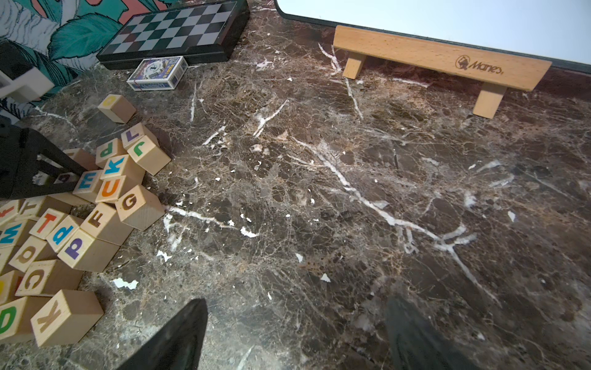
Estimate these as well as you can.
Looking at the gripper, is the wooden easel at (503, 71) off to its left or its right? right
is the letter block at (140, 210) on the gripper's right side no
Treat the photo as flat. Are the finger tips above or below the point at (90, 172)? below
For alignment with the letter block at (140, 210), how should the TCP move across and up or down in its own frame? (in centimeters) 16.2 to the left / 2.6 down
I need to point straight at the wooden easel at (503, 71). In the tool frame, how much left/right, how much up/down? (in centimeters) 18.7 to the right / 9.5 up
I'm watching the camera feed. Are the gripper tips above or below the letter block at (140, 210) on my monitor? below
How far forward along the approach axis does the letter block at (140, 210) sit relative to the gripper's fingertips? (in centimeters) 12.2
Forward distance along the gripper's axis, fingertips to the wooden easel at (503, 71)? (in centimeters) 14.9
